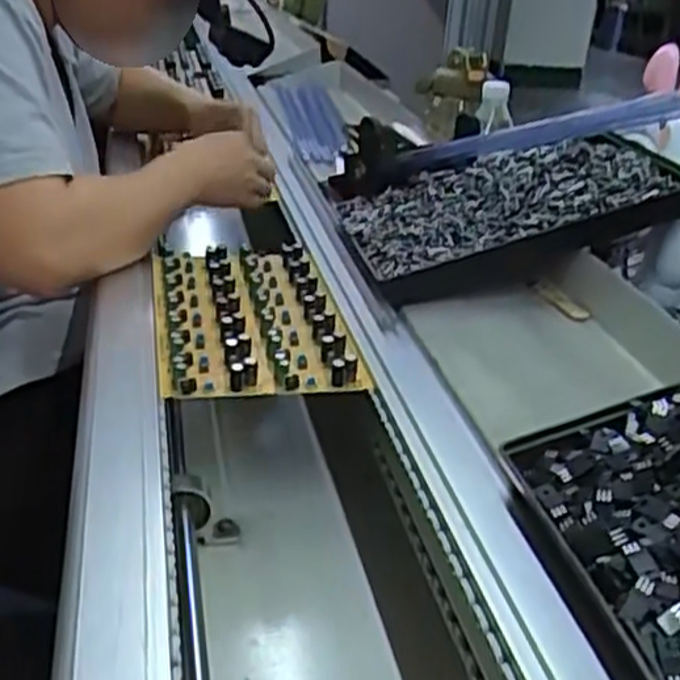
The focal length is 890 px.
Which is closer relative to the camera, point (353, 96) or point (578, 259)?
point (578, 259)

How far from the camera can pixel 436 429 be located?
56.8cm

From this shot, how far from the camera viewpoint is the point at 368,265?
73.0 cm

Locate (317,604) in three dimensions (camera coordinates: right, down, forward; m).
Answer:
(-0.018, 0.209, 0.705)

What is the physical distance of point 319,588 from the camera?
2.300ft

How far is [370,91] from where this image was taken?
148.7 cm

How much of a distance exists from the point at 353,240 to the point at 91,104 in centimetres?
43.0

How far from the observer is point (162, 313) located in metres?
0.702

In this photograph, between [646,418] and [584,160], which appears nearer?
[646,418]

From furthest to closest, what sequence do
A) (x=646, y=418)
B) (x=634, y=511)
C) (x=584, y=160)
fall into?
(x=584, y=160), (x=646, y=418), (x=634, y=511)

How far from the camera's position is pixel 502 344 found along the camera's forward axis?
2.316 feet

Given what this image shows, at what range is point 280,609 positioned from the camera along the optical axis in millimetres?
704

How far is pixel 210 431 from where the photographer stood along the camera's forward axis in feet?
2.719

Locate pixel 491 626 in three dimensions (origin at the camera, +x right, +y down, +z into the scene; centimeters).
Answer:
(7.2, 13.6, 42.3)

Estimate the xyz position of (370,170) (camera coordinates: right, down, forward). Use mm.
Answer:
(30, -167, 874)

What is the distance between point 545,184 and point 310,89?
0.708 meters

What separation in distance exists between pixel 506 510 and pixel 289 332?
0.252m

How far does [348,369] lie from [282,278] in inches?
7.10

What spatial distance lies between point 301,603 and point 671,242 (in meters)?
0.432

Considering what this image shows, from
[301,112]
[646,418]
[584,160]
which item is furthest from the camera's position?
[301,112]

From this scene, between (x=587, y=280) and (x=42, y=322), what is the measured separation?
0.488m

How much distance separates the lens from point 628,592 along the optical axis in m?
0.394
